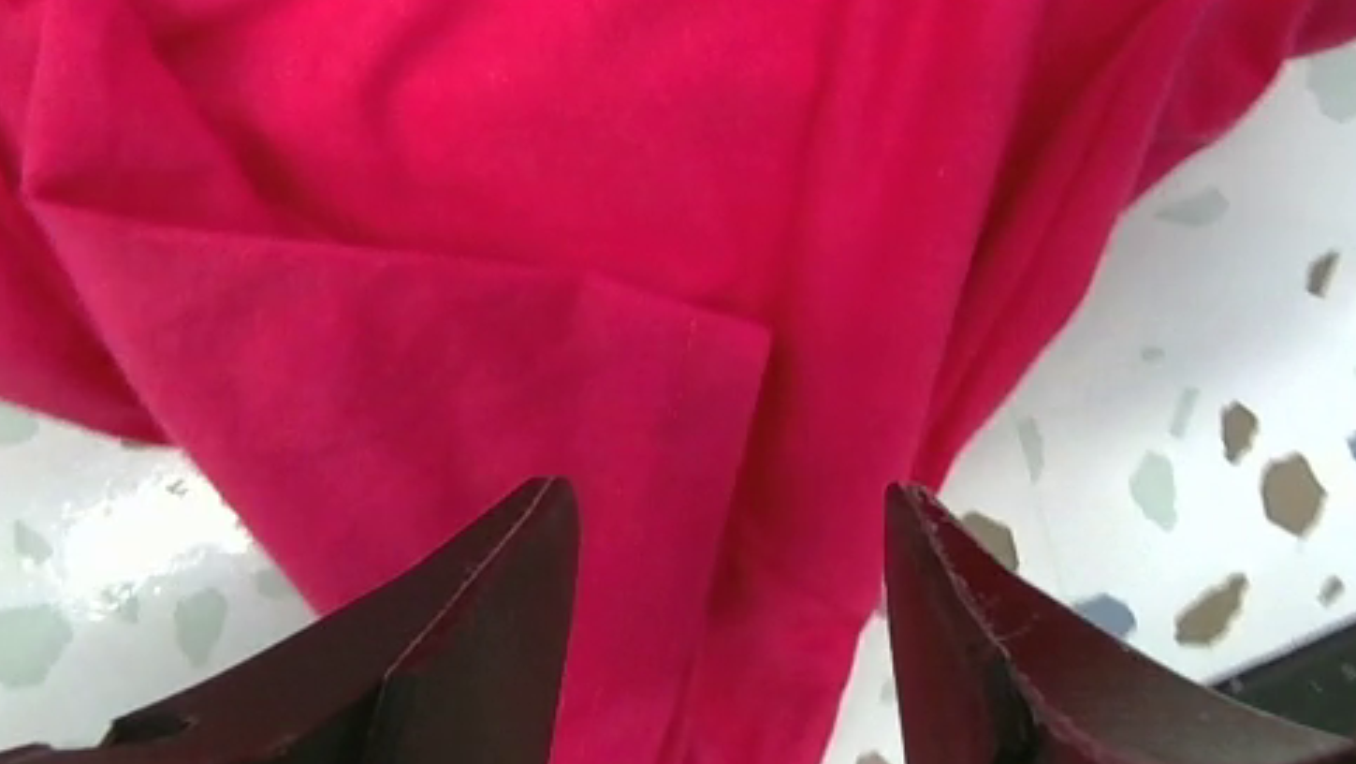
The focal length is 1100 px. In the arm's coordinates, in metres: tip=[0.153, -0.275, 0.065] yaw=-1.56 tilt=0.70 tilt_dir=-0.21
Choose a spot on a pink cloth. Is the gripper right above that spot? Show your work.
Pink cloth: pixel (442, 71)
Going straight down, the gripper lands at: (688, 424)
Gap right in the picture ≈ -0.039 m
Gap up in the picture ≈ 0.060 m
Picture right, in the arm's axes = (cos(yaw), sin(yaw)) = (cos(-1.56), sin(-1.56)) = (0.011, -1.000)
Picture up, in the arm's axes = (-sin(yaw), cos(yaw)) = (1.000, 0.011)
Move = gap right × picture right + gap up × picture up = -0.039 × (0.011, -1.000) + 0.060 × (1.000, 0.011) = (0.060, 0.040) m
New position = tip + move = (0.153, -0.275) + (0.060, 0.040) = (0.213, -0.235) m
Distance to move = √(0.060² + 0.040²) = 0.072 m
Lined up (within 0.02 m)? 0.072 ≥ 0.02, so no
